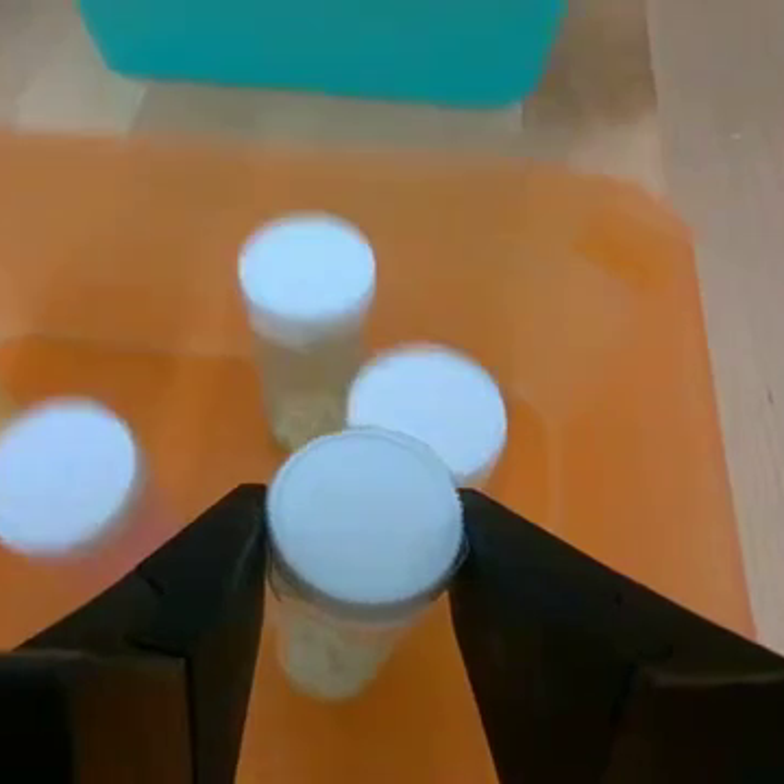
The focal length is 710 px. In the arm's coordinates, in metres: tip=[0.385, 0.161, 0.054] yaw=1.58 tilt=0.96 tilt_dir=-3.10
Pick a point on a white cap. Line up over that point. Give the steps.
White cap: at (423, 393)
Where the gripper would land: (361, 522)
Gap right in the image ≈ 0.011 m
Gap up in the image ≈ 0.021 m
Image right, in the arm's axes = (cos(yaw), sin(yaw)) = (cos(1.58), sin(1.58)) = (-0.009, 1.000)
Image up, in the arm's axes = (-sin(yaw), cos(yaw)) = (-1.000, -0.009)
Move = gap right * image right + gap up * image up = 0.011 * (-0.009, 1.000) + 0.021 * (-1.000, -0.009) = (-0.021, 0.011) m
Goal = tip + move = (0.385, 0.161) + (-0.021, 0.011) = (0.364, 0.172) m
Length of the move = sqrt((-0.021)^2 + 0.011^2) = 0.024 m
Lined up before moving (within 0.02 m)? 0.024 >= 0.02, so no
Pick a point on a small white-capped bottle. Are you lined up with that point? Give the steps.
Small white-capped bottle: at (305, 271)
Where the gripper would land: (361, 522)
Gap right in the image ≈ -0.008 m
Gap up in the image ≈ 0.049 m
Image right, in the arm's axes = (cos(yaw), sin(yaw)) = (cos(1.58), sin(1.58)) = (-0.009, 1.000)
Image up, in the arm's axes = (-sin(yaw), cos(yaw)) = (-1.000, -0.009)
Move = gap right * image right + gap up * image up = -0.008 * (-0.009, 1.000) + 0.049 * (-1.000, -0.009) = (-0.049, -0.008) m
Goal = tip + move = (0.385, 0.161) + (-0.049, -0.008) = (0.336, 0.153) m
Length of the move = sqrt((-0.049)^2 + (-0.008)^2) = 0.050 m
Lined up (within 0.02 m)? 0.050 >= 0.02, so no
